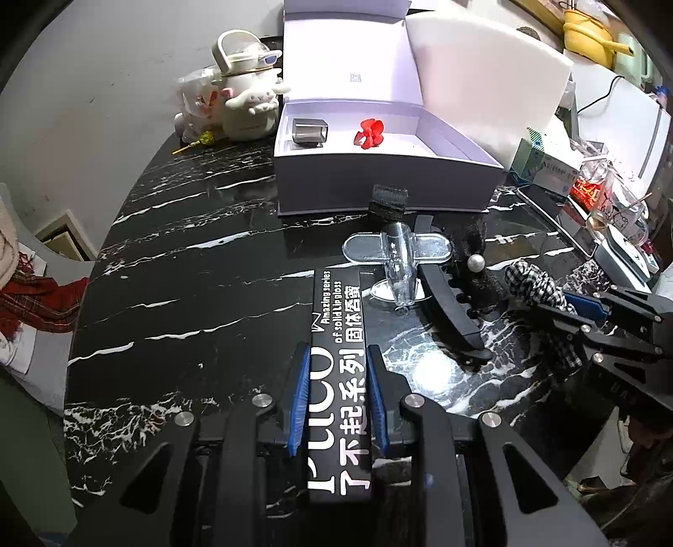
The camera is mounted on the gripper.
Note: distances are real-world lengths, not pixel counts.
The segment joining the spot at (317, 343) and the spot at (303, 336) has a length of 40 millimetres.
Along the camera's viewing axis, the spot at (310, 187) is 206 millimetres out.
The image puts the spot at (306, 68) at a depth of 298 millimetres.
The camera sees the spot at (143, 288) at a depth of 170 millimetres.
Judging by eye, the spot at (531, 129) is 252 millimetres from the camera.
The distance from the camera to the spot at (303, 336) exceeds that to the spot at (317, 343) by 38 millimetres.
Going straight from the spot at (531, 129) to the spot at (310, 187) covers 356 millimetres.
